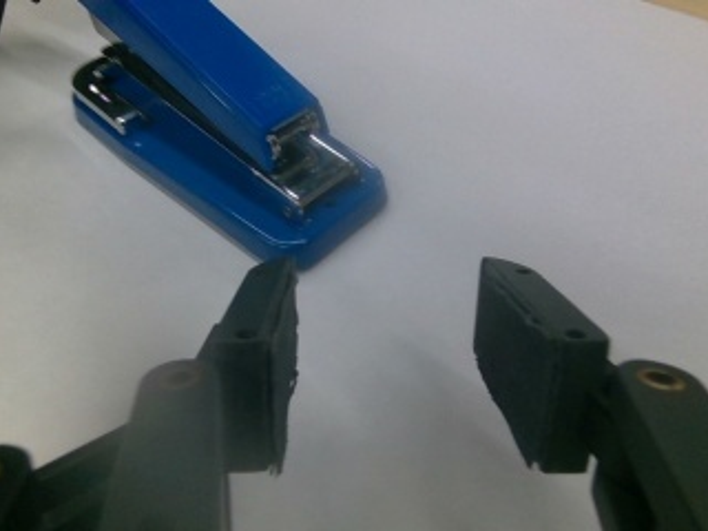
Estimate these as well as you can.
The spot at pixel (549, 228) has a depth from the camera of 15.9 centimetres.
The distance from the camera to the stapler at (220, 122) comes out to 14.3 centimetres.
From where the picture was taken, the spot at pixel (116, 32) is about 15.7 centimetres away.
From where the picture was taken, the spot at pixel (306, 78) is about 21.2 centimetres away.
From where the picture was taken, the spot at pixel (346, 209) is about 15.0 centimetres away.
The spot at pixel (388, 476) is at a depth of 11.3 centimetres.
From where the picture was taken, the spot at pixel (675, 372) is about 6.8 centimetres away.
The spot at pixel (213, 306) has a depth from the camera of 14.0 centimetres.
